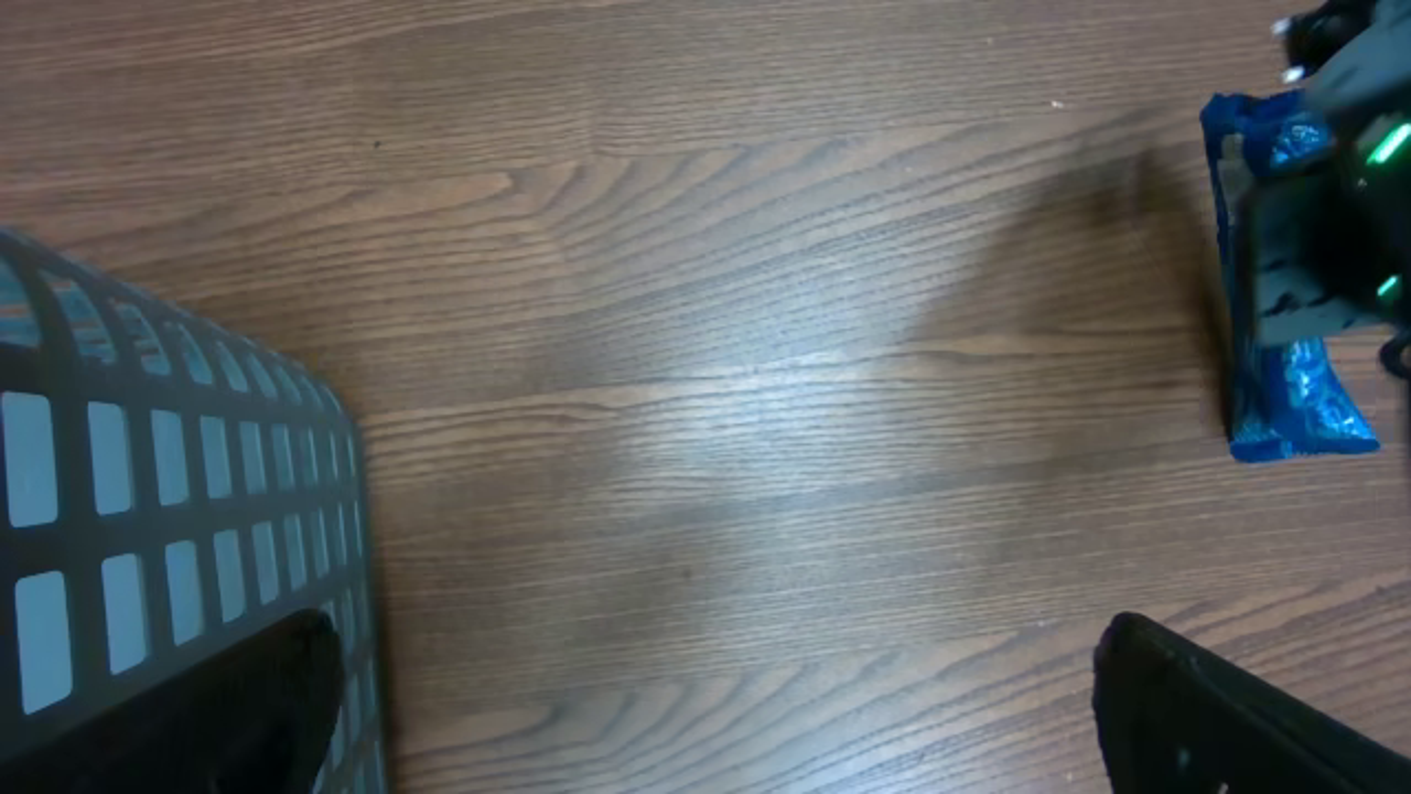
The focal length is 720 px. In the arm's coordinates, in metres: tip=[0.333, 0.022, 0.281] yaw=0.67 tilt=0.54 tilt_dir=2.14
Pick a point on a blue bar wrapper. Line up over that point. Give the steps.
Blue bar wrapper: pixel (1295, 417)
Where the gripper would land: (672, 505)
Offset right in the image ≈ 0.313 m
Offset up in the image ≈ 0.049 m
Image right, in the arm's axes = (cos(yaw), sin(yaw)) = (cos(0.67), sin(0.67)) = (0.784, 0.621)
Image up, in the arm's axes = (-sin(yaw), cos(yaw)) = (-0.621, 0.784)
Move = offset right · image right + offset up · image up = 0.313 · (0.784, 0.621) + 0.049 · (-0.621, 0.784) = (0.215, 0.233) m
Goal = tip + move = (0.333, 0.022) + (0.215, 0.233) = (0.548, 0.255) m
Distance to move = √(0.215² + 0.233²) = 0.317 m
Lined up to begin with (within 0.02 m)? 0.317 ≥ 0.02, so no
